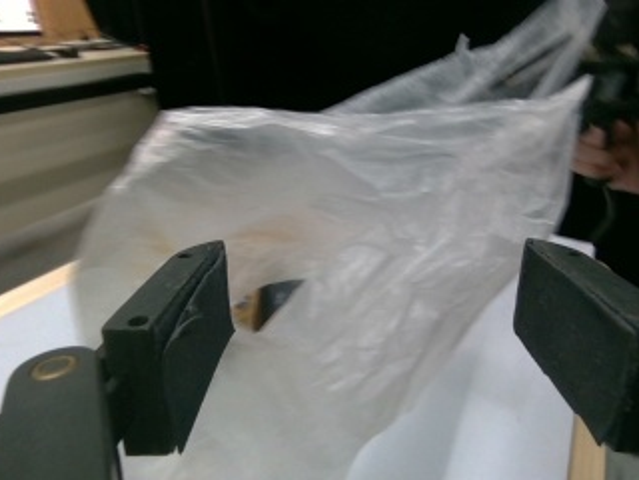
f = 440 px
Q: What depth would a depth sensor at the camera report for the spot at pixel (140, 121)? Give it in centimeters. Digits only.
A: 185.9
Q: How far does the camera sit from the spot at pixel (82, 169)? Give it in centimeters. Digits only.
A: 170.2
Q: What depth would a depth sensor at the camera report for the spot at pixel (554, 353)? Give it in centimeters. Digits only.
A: 8.1
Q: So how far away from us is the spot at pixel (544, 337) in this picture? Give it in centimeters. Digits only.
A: 8.5
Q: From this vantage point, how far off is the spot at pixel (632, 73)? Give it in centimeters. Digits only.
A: 29.0
